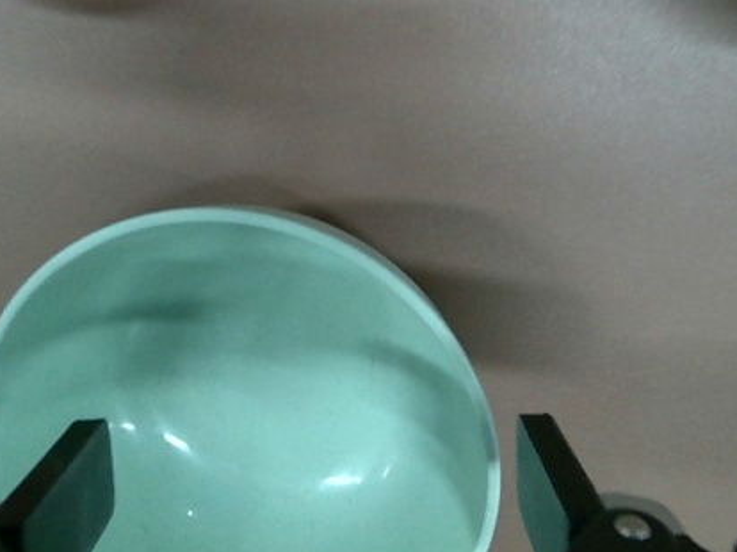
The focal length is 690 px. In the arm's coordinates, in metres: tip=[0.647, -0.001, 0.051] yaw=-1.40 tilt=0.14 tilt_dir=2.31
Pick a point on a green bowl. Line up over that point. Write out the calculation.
Green bowl: pixel (292, 403)
Spot straight below the gripper: (344, 339)
Offset right in the picture ≈ -0.017 m
Offset up in the picture ≈ -0.023 m
Picture right, in the arm's axes = (cos(yaw), sin(yaw)) = (cos(-1.40), sin(-1.40)) = (0.170, -0.985)
Picture up, in the arm's axes = (-sin(yaw), cos(yaw)) = (0.985, 0.170)
Move = offset right · picture right + offset up · picture up = -0.017 · (0.170, -0.985) + (-0.023) · (0.985, 0.170) = (-0.026, 0.013) m
Target = tip + move = (0.647, -0.001) + (-0.026, 0.013) = (0.621, 0.012) m
Distance to move = √((-0.026)² + 0.013²) = 0.029 m
Lined up before the move (within 0.02 m)? 0.029 ≥ 0.02, so no
